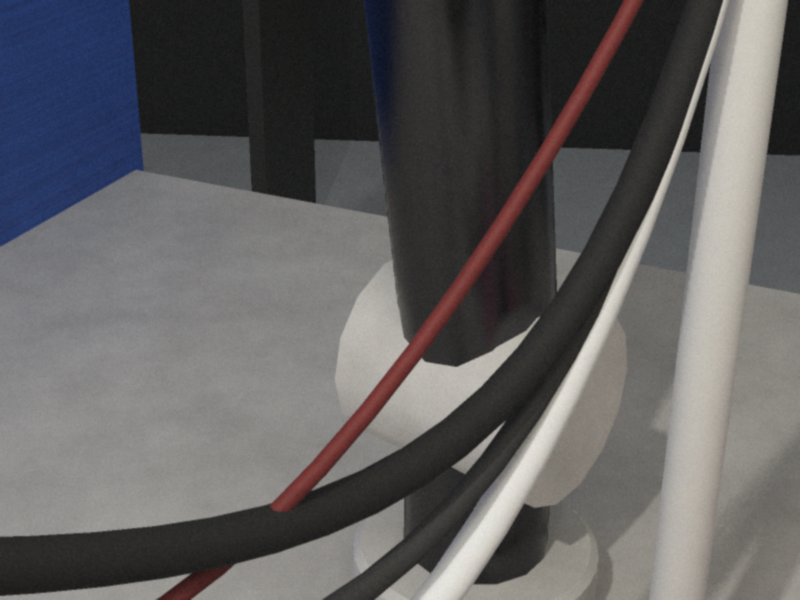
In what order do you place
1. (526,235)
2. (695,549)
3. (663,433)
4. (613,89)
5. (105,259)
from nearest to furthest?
1. (695,549)
2. (526,235)
3. (663,433)
4. (105,259)
5. (613,89)

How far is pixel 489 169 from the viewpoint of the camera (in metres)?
0.524

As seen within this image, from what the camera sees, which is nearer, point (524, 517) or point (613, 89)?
point (524, 517)

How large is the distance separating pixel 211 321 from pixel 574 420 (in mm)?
415

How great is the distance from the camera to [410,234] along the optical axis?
1.811ft

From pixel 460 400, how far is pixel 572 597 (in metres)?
0.127

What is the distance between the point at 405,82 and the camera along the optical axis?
510 mm

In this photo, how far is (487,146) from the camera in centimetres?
51.9

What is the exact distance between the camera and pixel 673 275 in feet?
3.363

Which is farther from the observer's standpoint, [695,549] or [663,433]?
[663,433]

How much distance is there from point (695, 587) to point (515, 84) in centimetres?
20.5

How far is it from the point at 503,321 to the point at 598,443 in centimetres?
9.9

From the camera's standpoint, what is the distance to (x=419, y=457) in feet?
1.194

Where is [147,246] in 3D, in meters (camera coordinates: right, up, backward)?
(-0.204, 0.043, -1.068)

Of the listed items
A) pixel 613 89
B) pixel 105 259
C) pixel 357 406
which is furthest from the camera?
pixel 613 89

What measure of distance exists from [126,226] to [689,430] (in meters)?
0.720

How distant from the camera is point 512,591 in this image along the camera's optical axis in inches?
24.90

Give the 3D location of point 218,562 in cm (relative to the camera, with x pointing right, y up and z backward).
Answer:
(-4.4, -6.3, -31.6)

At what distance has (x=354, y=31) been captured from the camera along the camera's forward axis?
3434 millimetres

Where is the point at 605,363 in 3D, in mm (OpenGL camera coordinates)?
(95, -29, -609)

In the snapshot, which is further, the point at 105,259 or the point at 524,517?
the point at 105,259

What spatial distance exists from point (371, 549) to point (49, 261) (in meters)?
0.488

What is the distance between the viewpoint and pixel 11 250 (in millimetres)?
1060
